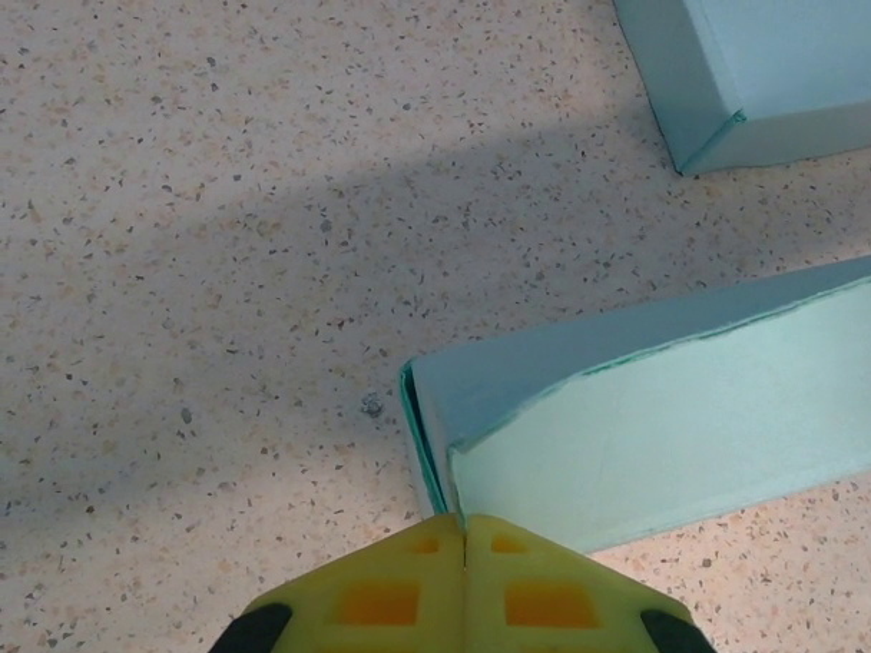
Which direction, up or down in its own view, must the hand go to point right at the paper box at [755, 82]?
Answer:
up
